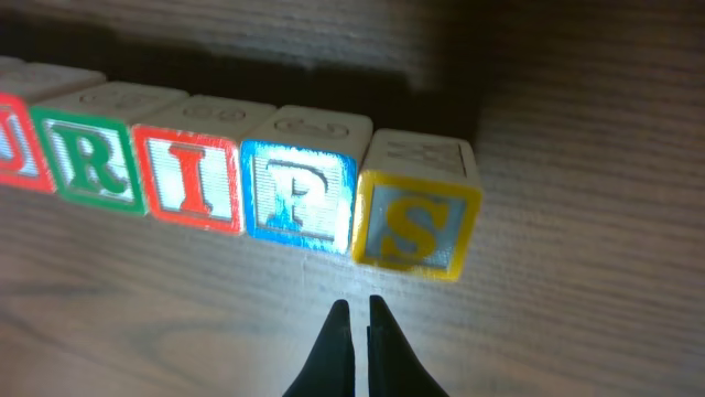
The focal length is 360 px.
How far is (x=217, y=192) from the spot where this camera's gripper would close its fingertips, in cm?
5.1

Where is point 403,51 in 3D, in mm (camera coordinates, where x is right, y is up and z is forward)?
(15, 40, 99)

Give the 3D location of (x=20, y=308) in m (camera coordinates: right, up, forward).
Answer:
(-0.187, -0.063, 0.202)

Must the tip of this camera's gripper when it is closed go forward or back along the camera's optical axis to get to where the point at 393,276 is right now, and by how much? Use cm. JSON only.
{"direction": "forward", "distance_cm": 4.4}

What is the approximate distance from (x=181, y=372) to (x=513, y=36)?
227 mm

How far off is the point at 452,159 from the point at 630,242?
7.0cm

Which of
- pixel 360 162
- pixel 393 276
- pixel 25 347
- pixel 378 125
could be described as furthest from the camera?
pixel 25 347

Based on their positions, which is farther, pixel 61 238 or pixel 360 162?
pixel 61 238

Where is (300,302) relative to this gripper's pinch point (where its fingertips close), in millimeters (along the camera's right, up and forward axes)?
(-21, -11, 61)

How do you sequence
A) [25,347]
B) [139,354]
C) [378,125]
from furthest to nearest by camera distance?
1. [25,347]
2. [139,354]
3. [378,125]

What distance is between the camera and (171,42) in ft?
0.36

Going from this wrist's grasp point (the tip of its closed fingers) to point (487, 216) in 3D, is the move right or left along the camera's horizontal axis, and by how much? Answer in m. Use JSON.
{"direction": "right", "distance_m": 0.046}

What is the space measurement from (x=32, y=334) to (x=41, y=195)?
0.383 ft

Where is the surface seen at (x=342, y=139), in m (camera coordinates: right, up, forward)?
(-0.002, 0.015, 0.093)

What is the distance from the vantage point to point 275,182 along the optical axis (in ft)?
0.30

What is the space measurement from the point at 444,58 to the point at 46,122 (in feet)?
0.36

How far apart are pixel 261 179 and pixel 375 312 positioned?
4.4 centimetres

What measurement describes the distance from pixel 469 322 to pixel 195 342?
13.8 centimetres

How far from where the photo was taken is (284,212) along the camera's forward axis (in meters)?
0.10

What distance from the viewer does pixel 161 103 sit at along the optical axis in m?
0.11

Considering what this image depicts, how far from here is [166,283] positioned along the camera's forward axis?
6.59 inches

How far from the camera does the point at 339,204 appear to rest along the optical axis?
0.09 m

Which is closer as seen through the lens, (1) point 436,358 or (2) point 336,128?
(2) point 336,128

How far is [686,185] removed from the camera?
0.335 ft

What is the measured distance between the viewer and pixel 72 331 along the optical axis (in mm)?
204

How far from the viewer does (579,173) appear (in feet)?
0.35

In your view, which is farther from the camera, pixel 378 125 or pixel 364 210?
pixel 378 125
